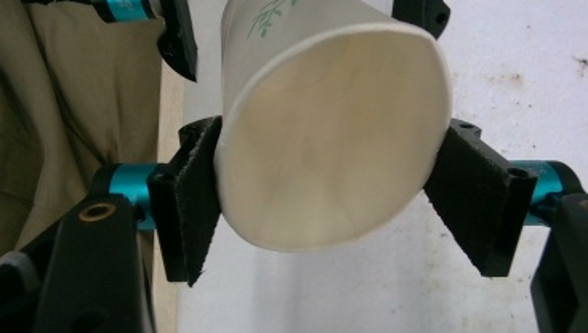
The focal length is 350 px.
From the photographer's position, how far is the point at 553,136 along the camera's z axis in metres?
0.22

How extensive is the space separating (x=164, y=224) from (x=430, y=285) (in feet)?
0.58

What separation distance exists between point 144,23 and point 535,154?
0.32 metres

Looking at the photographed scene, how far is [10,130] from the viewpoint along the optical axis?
25.7cm

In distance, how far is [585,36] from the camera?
23.2cm

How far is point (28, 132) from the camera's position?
10.57 inches

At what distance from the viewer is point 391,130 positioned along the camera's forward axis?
10.3cm

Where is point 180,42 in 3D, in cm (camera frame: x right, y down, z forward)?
(-3.1, -3.4, 9.3)

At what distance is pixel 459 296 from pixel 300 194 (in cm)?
14.6

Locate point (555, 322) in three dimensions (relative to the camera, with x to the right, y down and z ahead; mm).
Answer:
(48, 29, 64)

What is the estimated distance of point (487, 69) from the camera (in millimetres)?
223

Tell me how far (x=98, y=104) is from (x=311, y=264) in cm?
22.6

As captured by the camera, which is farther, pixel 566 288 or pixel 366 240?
pixel 366 240

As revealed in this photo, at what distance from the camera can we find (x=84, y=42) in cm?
29.7

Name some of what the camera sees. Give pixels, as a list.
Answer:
- cup (335, 128)

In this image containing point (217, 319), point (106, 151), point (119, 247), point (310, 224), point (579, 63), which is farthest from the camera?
point (106, 151)

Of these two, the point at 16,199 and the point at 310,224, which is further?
the point at 16,199

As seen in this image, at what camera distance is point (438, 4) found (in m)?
0.11
